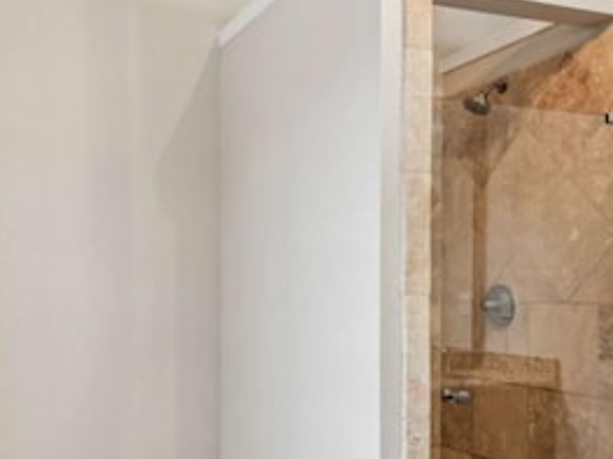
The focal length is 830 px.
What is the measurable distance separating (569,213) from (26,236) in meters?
1.69

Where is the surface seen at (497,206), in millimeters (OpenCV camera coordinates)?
(528, -58, 2395)

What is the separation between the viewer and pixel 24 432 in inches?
104

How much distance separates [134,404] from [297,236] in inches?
36.0

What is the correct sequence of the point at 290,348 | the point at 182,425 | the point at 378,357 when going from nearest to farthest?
the point at 378,357 → the point at 290,348 → the point at 182,425

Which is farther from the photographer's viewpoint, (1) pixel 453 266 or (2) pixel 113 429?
(2) pixel 113 429

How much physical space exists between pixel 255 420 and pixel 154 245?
28.1 inches

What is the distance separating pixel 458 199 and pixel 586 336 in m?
0.57

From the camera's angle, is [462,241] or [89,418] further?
[89,418]

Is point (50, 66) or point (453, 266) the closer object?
point (453, 266)

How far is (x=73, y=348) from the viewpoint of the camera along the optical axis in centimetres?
272

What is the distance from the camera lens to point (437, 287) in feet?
7.19

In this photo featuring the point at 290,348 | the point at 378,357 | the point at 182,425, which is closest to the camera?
the point at 378,357

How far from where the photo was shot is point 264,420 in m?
2.55

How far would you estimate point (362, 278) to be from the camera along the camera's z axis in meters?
2.04

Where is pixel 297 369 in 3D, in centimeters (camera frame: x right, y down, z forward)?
(-3, 40, 236)

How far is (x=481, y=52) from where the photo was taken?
269 centimetres

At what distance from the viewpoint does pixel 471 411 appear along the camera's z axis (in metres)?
2.33

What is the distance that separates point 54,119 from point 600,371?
1883 mm

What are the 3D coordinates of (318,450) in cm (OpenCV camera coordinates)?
(3, 61, 222)

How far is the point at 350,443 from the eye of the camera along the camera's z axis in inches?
81.1

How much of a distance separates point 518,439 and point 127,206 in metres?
1.47

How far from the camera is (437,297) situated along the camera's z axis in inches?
85.5
